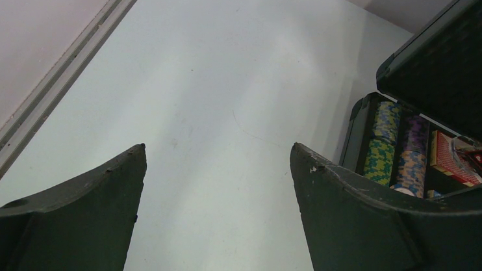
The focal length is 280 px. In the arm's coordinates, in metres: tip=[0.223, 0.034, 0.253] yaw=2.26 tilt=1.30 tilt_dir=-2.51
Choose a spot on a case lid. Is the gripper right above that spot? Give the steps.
Case lid: pixel (443, 63)
Going straight down, the gripper lands at: (181, 205)
Offset right in the image: about 0.350 m
Offset up in the image: about 0.184 m
Image right, in the arm's axes = (cos(yaw), sin(yaw)) = (cos(2.26), sin(2.26)) = (-0.636, 0.772)
Image up, in the arm's axes = (-sin(yaw), cos(yaw)) = (-0.772, -0.636)
Move = offset right * image right + offset up * image up = 0.350 * (-0.636, 0.772) + 0.184 * (-0.772, -0.636) = (-0.365, 0.153) m
Goal = tip + move = (0.223, 0.034) + (-0.365, 0.153) = (-0.142, 0.187) m
Length of the move = sqrt((-0.365)^2 + 0.153^2) = 0.396 m
Lined up (within 0.02 m)? 0.396 >= 0.02, so no
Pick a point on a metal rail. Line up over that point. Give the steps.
Metal rail: pixel (60, 75)
Going straight down, the gripper lands at: (181, 205)
Offset right in the image: about -0.193 m
Offset up in the image: about 0.186 m
Image right, in the arm's axes = (cos(yaw), sin(yaw)) = (cos(2.26), sin(2.26)) = (-0.636, 0.772)
Image up, in the arm's axes = (-sin(yaw), cos(yaw)) = (-0.772, -0.636)
Move = offset right * image right + offset up * image up = -0.193 * (-0.636, 0.772) + 0.186 * (-0.772, -0.636) = (-0.021, -0.267) m
Goal = tip + move = (0.223, 0.034) + (-0.021, -0.267) = (0.202, -0.233) m
Length of the move = sqrt((-0.021)^2 + (-0.267)^2) = 0.268 m
Lined up before moving (within 0.02 m)? 0.268 >= 0.02, so no
